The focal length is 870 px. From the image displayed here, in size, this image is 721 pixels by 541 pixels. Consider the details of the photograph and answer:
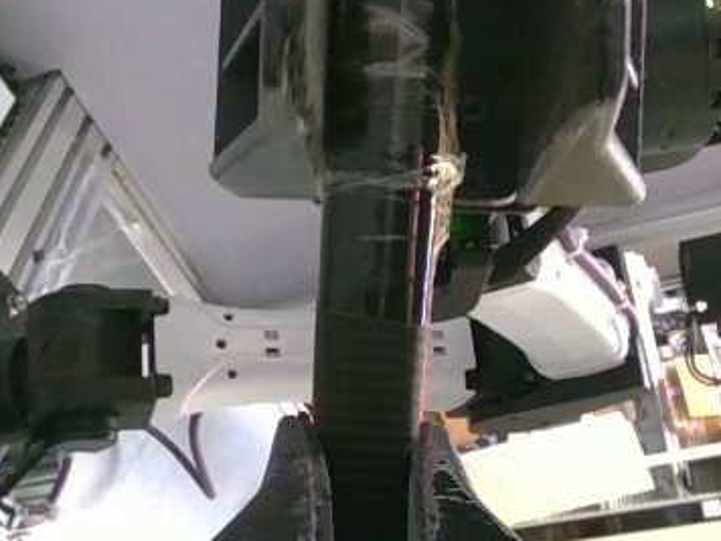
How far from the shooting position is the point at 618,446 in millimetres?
3801

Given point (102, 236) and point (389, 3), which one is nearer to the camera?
point (389, 3)

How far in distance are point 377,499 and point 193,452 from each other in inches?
27.70

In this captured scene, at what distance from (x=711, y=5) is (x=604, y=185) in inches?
5.47

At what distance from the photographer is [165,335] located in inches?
19.26

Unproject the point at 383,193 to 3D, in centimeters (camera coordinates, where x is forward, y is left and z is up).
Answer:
(12.6, -0.3, 1.1)

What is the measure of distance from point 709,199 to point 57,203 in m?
0.56

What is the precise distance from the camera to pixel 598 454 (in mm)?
3836

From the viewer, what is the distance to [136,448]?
2.370 ft

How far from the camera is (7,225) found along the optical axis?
0.64m

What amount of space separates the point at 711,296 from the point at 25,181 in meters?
0.68

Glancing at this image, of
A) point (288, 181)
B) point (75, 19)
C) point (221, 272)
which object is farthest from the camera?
point (221, 272)

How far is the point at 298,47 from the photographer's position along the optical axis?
114 millimetres

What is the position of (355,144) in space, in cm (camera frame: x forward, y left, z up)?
(12.7, 0.1, 1.8)

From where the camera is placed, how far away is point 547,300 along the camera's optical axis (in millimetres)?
401

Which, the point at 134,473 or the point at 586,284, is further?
the point at 134,473

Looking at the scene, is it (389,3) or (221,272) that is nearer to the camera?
(389,3)

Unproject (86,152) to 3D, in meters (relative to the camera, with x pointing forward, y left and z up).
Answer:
(0.751, 0.231, 0.098)

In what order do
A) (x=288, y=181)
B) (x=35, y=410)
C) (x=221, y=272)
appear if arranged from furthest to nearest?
(x=221, y=272), (x=35, y=410), (x=288, y=181)

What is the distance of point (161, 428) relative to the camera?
761 millimetres

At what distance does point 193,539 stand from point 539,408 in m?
0.41

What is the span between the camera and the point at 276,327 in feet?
1.65

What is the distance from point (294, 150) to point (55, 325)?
0.39 meters
